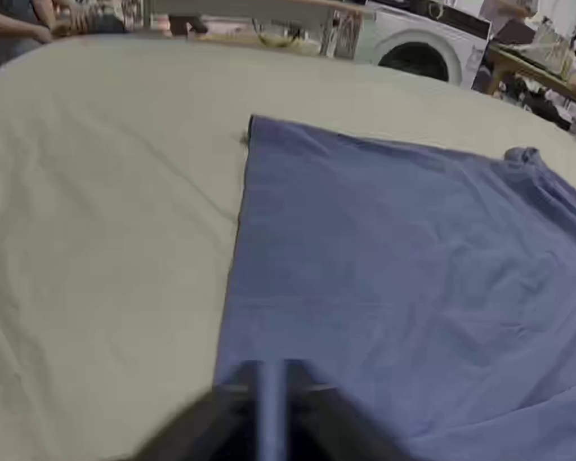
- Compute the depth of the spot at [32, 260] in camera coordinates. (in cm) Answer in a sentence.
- It's roughly 20.9 centimeters from the lens.
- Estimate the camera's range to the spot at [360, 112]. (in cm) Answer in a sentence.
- Its depth is about 53.1 centimeters.
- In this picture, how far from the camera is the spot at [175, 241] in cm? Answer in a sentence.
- It's 25.4 centimeters away.
